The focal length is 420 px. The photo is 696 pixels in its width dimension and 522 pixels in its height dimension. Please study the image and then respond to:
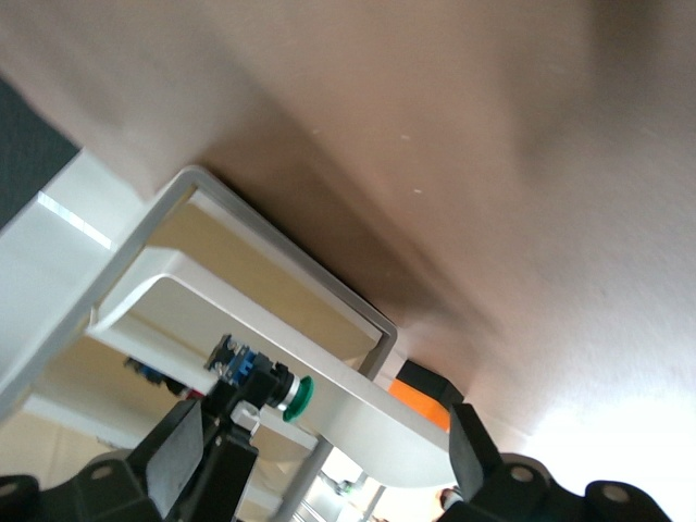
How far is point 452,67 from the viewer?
130mm

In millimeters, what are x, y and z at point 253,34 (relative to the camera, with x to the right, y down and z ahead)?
(-40, -96, 174)

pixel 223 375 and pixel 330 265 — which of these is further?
pixel 330 265

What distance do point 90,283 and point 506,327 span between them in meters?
0.309

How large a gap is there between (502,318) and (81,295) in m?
0.309

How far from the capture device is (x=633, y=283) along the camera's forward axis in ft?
0.550

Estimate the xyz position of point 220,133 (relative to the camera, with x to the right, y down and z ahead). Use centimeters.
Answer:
(-9.0, -9.1, 28.9)

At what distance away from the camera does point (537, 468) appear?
108mm

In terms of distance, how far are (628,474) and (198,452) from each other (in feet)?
1.519

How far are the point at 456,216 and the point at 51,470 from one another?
391 millimetres

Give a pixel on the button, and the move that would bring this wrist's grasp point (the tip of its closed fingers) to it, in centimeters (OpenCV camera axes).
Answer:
(293, 396), offset (-2.8, 2.3, 10.9)

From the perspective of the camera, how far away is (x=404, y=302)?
0.382m

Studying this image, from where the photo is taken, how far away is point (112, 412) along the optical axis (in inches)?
14.10

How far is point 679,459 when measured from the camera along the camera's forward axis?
0.308 metres

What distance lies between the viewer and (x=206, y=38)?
197 millimetres

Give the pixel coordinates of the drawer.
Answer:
(359, 402)

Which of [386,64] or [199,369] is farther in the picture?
[199,369]

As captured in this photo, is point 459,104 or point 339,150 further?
point 339,150

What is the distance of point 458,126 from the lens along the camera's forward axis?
0.494 ft
